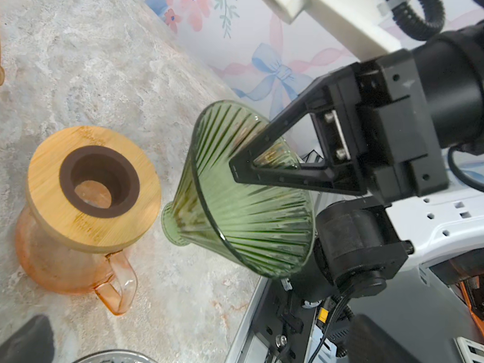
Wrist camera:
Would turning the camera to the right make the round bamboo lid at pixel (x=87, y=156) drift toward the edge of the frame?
yes

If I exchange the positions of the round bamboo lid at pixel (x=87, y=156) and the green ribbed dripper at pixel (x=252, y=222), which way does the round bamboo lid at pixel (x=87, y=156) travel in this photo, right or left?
right

